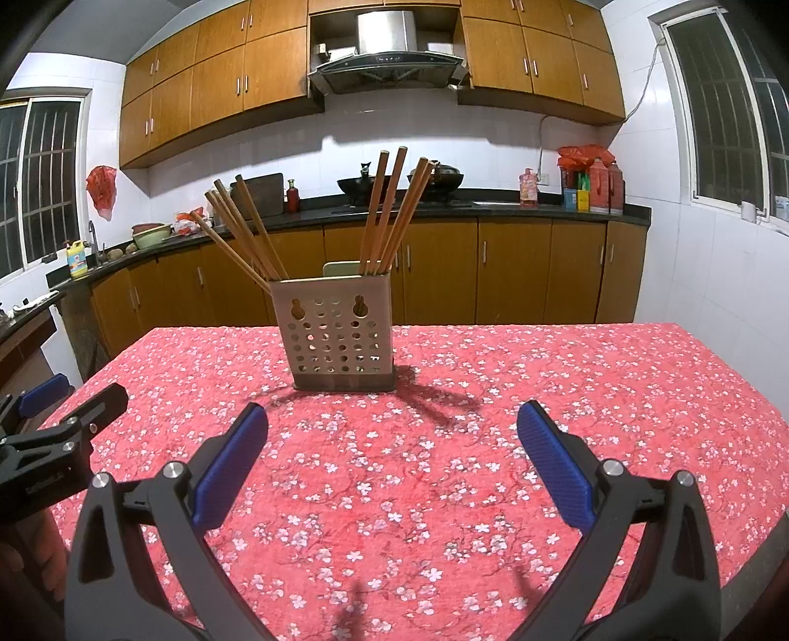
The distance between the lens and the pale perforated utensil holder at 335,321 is 32 centimetres.
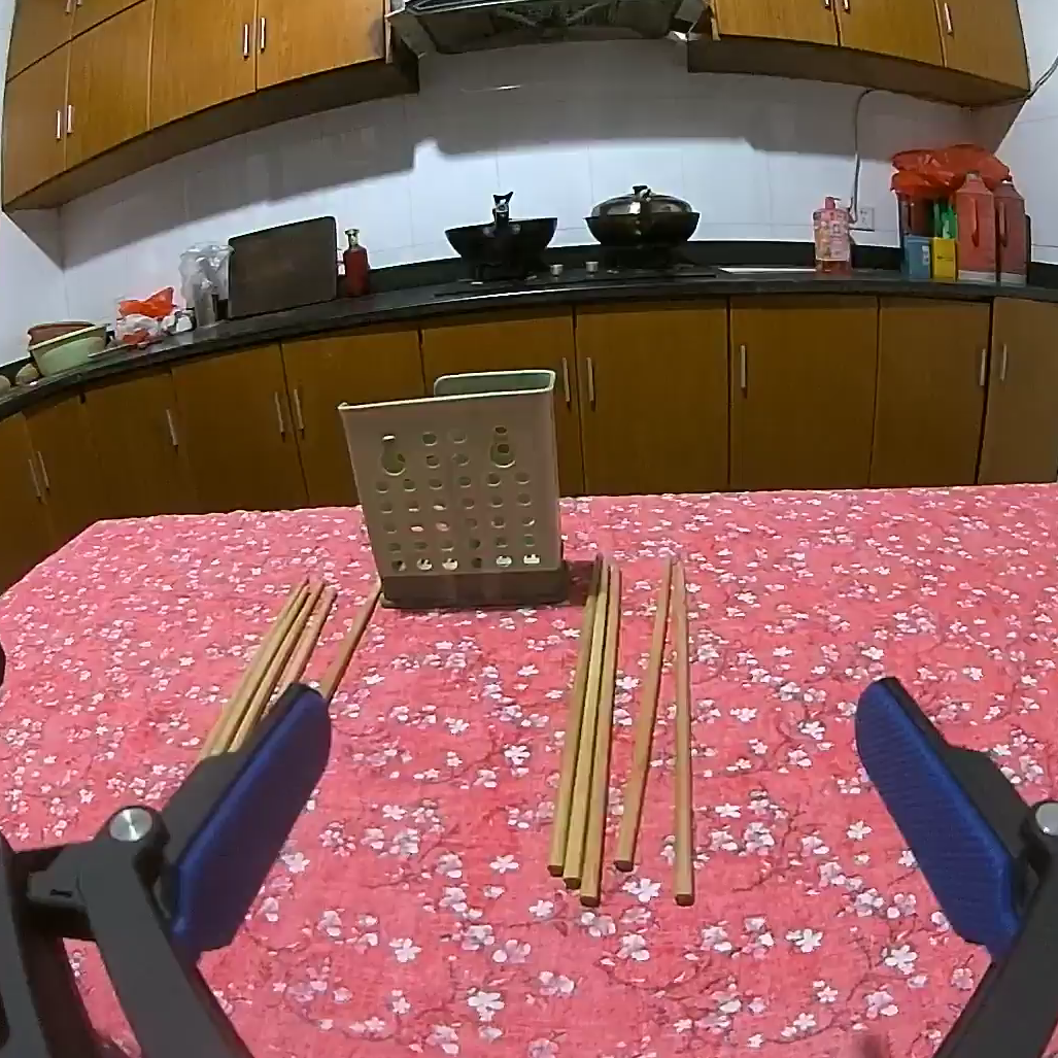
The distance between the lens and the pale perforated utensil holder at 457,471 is 38 centimetres.
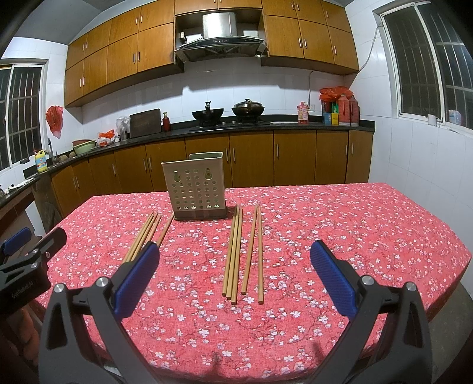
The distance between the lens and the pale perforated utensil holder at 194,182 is 38 centimetres.
